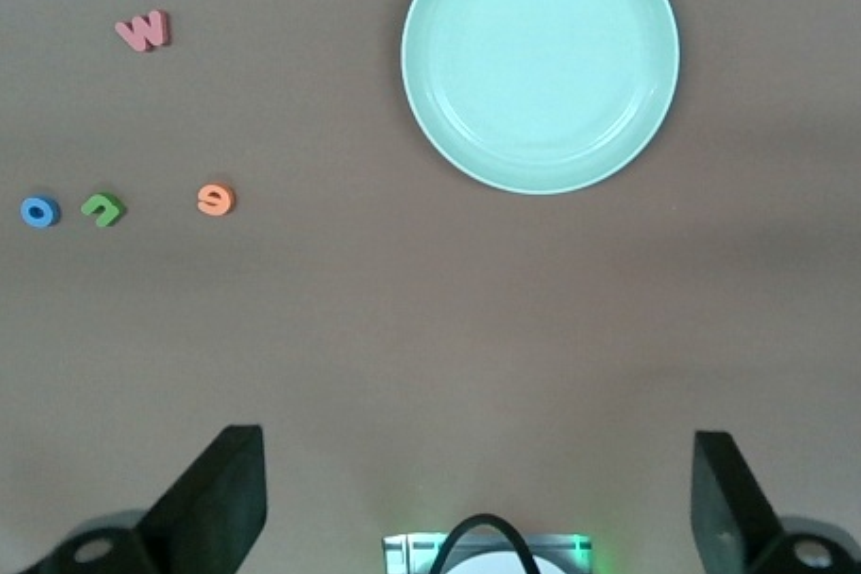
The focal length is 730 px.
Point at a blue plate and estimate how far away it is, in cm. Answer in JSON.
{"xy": [539, 36], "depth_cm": 53.7}
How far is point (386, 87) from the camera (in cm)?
55.2
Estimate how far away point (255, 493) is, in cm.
14.5
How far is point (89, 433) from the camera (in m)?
0.65
